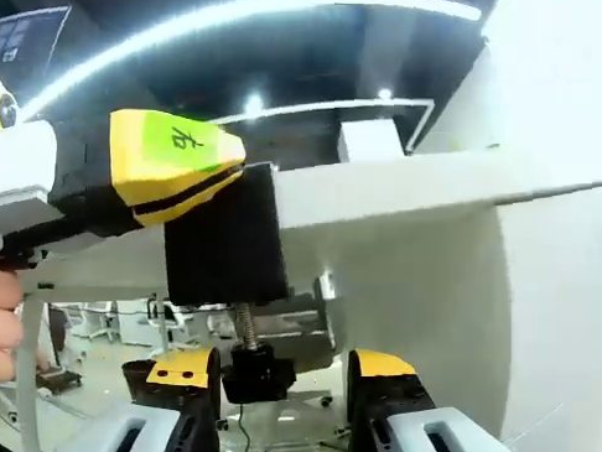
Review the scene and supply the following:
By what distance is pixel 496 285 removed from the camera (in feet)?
0.371

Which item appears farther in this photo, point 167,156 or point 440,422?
point 167,156

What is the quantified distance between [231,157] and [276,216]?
29 mm

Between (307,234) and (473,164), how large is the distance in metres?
0.089

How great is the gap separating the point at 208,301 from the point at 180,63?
2875 millimetres

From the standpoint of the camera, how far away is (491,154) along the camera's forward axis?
105 millimetres

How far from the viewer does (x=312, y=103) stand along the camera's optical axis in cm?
311.6

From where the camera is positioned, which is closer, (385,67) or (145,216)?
(145,216)

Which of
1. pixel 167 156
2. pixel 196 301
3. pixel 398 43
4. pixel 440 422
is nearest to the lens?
pixel 440 422

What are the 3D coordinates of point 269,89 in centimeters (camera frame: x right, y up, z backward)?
(-35.9, 162.0, -279.7)

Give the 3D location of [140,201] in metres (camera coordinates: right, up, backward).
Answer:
(-0.052, 0.008, -0.073)

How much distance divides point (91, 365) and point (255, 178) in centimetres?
246.2

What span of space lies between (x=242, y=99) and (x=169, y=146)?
3.258 metres

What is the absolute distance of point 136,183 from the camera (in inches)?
2.45

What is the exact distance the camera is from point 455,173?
0.105m

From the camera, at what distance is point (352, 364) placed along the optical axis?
89 millimetres

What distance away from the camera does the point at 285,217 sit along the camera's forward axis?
104 millimetres

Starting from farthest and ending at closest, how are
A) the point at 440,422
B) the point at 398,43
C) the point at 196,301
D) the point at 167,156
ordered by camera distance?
the point at 398,43, the point at 196,301, the point at 167,156, the point at 440,422

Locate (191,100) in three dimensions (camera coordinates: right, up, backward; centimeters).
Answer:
(-129.7, 150.6, -268.4)

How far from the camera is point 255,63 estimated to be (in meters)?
2.373

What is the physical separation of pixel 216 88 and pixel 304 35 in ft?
3.846

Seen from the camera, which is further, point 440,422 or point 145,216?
point 145,216

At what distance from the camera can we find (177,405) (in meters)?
0.059
